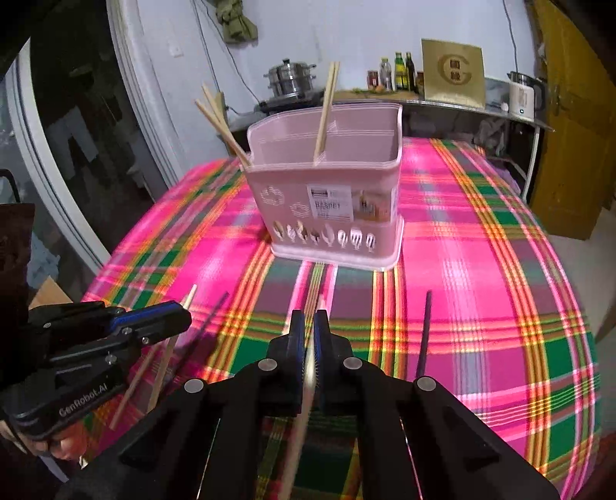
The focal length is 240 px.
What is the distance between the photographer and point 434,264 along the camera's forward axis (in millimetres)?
214

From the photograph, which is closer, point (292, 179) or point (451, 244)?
point (292, 179)

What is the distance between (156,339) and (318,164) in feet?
0.55

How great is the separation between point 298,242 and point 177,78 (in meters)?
1.24

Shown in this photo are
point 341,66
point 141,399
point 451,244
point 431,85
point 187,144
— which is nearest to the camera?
point 141,399

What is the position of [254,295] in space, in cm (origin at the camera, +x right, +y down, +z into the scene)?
(-5.3, 3.9, 23.7)

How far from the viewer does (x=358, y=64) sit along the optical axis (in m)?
1.05

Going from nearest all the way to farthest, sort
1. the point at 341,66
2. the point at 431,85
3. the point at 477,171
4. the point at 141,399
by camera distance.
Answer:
the point at 141,399
the point at 477,171
the point at 431,85
the point at 341,66

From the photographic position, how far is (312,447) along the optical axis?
127mm

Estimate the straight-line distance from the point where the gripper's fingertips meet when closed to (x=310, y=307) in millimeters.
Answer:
85

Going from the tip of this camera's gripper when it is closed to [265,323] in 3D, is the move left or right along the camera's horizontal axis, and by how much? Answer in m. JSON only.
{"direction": "left", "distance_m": 0.039}

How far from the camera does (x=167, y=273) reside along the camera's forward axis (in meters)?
0.29

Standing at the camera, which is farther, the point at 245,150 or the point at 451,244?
the point at 245,150

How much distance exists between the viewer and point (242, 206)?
1.237ft

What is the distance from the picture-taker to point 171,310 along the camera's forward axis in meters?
0.13

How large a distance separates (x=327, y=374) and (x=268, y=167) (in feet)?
0.56

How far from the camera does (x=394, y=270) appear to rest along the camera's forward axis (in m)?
0.22

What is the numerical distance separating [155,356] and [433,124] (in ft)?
5.07

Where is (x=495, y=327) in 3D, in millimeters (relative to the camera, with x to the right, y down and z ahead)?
(164, 60, 151)

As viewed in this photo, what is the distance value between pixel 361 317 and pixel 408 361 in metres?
0.06

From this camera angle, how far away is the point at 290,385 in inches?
2.77

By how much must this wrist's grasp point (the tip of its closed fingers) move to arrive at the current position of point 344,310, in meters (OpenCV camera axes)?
(0.032, 0.010, 0.074)

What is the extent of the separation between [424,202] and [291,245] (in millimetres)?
190

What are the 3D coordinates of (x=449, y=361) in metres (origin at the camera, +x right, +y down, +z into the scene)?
(0.111, 0.080, 0.147)

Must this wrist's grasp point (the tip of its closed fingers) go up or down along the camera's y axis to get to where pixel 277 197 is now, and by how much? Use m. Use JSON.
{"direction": "up", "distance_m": 0.093}

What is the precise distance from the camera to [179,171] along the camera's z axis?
1071mm

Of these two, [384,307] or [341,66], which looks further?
[341,66]
